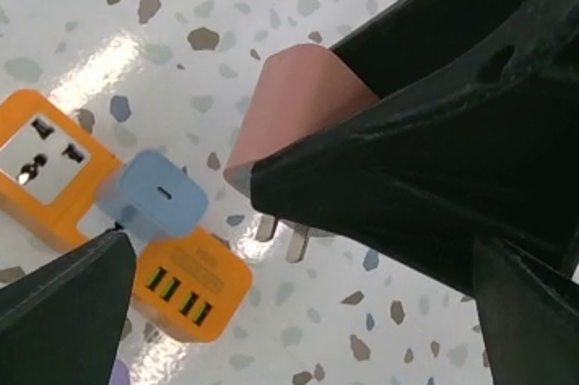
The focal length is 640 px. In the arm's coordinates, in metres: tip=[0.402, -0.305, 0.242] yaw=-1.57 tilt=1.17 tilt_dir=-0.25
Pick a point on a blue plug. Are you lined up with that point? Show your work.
Blue plug: pixel (147, 195)
Spot straight below the gripper: (96, 279)
Offset right in the picture ~ 0.005 m
Offset up in the picture ~ 0.035 m
Picture right, in the arm's axes = (cos(yaw), sin(yaw)) = (cos(-1.57), sin(-1.57)) = (0.001, -1.000)
Picture up, in the arm's axes = (-sin(yaw), cos(yaw)) = (1.000, 0.001)
Move = offset right * picture right + offset up * picture up = 0.005 * (0.001, -1.000) + 0.035 * (1.000, 0.001) = (0.035, -0.005) m
Goal = tip + move = (0.402, -0.305) + (0.035, -0.005) = (0.437, -0.310) m
Length of the move = sqrt(0.035**2 + (-0.005)**2) = 0.035 m
Lined up (within 0.02 m)? 0.035 >= 0.02, so no
